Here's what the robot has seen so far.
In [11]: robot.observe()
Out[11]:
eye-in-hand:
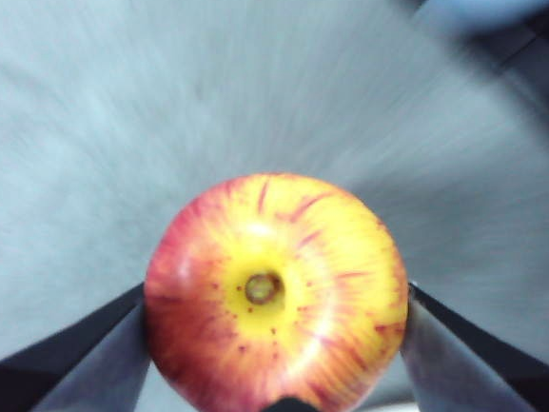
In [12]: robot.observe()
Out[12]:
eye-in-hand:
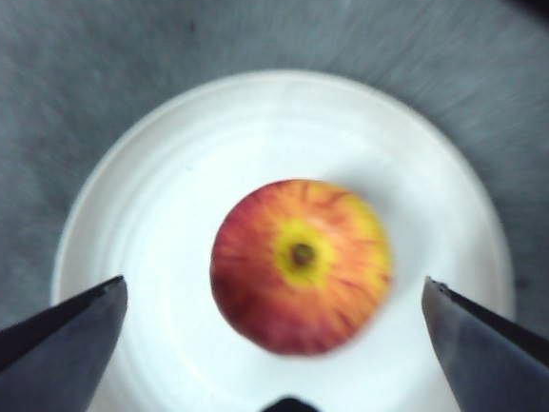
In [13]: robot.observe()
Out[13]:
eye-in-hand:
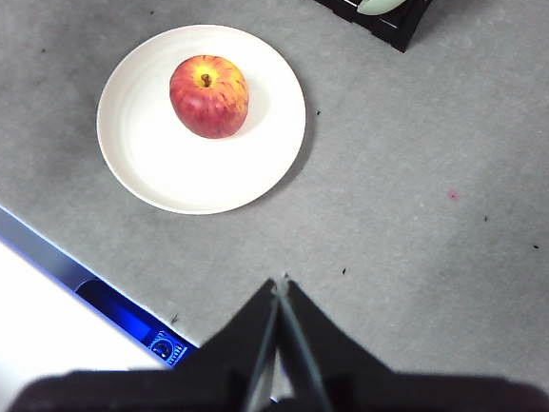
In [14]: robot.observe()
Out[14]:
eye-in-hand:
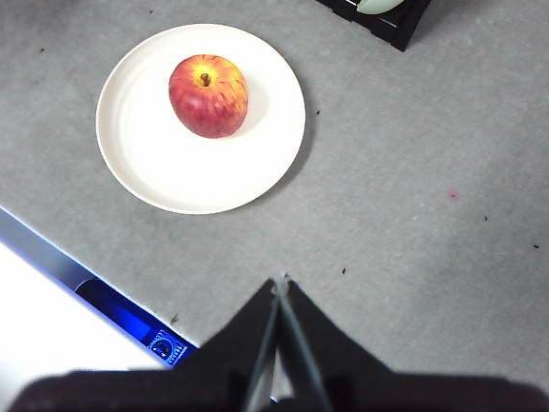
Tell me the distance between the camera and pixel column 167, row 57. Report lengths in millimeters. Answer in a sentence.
It's about 444 mm away.
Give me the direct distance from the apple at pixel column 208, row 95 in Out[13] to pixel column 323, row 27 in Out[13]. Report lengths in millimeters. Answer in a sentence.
They're about 180 mm apart.
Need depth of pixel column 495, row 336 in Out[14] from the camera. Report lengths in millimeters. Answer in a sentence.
I'd say 391 mm.
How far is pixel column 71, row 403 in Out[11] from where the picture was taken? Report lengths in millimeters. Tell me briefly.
Estimated at 73 mm.
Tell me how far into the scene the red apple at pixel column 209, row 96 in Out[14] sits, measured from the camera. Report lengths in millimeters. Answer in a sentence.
I'd say 370 mm.
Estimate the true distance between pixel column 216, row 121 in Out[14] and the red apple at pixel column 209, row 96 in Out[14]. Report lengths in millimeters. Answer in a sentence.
I'd say 23 mm.
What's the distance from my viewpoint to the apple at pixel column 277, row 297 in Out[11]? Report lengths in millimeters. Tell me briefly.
Estimated at 100 mm.
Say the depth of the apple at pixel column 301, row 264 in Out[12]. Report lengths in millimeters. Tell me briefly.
Looks like 143 mm.
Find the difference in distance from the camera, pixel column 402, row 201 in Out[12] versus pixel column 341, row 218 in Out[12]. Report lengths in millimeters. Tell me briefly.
Around 59 mm, I think.
